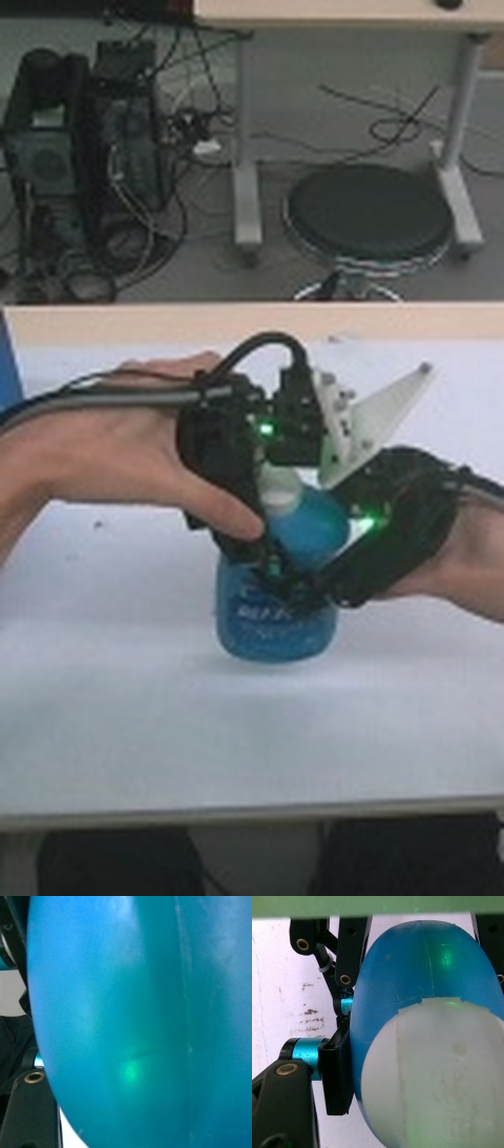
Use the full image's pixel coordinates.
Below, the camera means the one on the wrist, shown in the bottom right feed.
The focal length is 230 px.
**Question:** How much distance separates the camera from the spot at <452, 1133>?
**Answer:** 4.8 centimetres, roughly.

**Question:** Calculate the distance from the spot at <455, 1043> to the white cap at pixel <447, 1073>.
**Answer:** Straight line: 0.8 centimetres.

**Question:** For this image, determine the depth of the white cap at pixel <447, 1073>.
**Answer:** It's about 5.2 centimetres away.

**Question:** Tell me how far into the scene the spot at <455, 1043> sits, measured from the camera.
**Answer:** It's 5.5 centimetres away.

